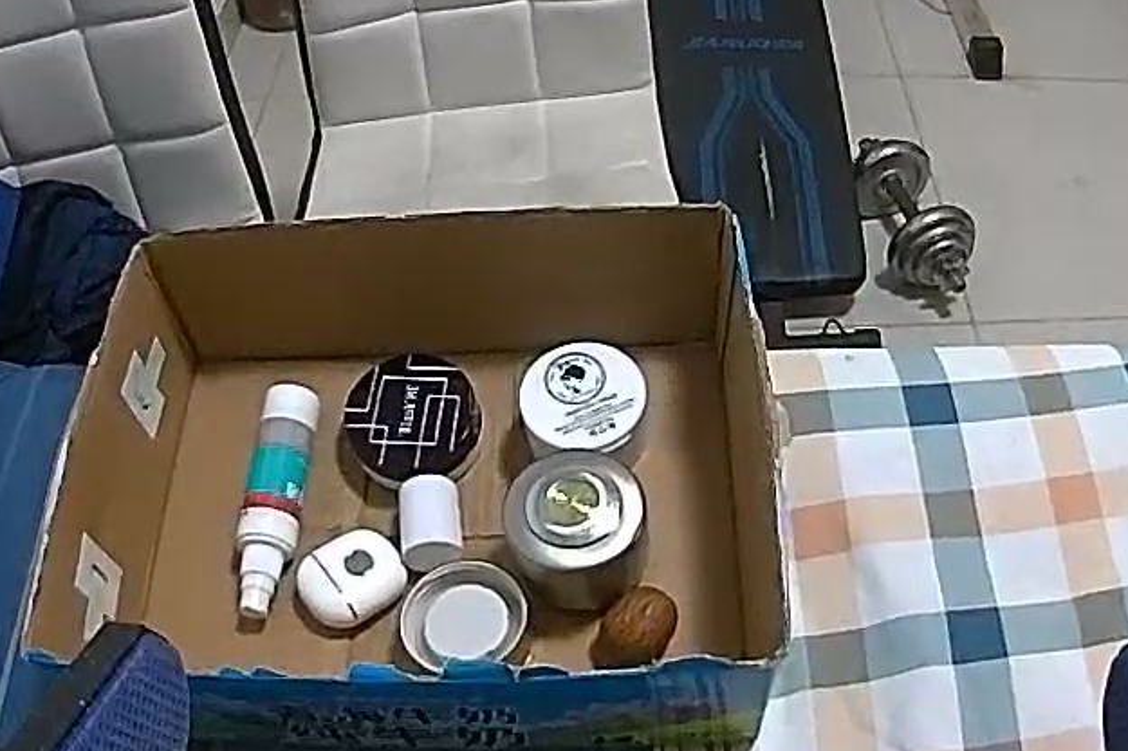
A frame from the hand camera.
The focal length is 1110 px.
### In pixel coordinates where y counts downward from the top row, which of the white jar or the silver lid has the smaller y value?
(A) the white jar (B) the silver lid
A

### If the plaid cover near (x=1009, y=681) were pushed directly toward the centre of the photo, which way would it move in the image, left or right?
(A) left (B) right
A

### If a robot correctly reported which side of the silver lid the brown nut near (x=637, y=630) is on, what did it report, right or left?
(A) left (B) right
B

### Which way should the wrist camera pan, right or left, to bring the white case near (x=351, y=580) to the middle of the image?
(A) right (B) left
B

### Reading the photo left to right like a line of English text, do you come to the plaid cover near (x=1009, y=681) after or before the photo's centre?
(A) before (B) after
B

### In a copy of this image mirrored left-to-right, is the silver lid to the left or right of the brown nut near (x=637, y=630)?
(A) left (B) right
B

